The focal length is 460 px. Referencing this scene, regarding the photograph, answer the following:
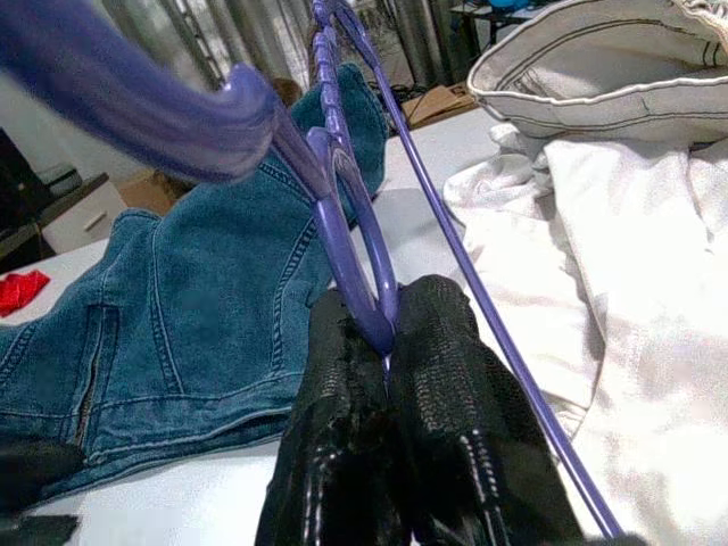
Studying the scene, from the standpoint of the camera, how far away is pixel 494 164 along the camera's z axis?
0.37m

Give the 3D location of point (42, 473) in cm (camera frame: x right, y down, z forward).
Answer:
(-17.9, 11.5, 25.9)

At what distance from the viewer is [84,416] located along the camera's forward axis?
0.28m

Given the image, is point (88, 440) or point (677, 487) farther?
point (88, 440)

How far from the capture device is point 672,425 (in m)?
0.17

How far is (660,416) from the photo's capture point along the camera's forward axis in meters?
0.18

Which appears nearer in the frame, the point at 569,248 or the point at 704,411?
the point at 704,411

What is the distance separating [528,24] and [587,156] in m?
0.11

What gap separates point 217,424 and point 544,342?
18.2cm

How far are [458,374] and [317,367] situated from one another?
0.02 m

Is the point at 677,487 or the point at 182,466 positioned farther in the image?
the point at 182,466

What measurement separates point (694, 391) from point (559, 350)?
67mm

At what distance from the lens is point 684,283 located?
186 mm

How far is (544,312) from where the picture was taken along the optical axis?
255mm

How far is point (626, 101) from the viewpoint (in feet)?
0.79

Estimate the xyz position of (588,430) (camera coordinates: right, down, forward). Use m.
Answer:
(0.096, 0.068, 0.193)

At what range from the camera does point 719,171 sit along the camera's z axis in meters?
0.24
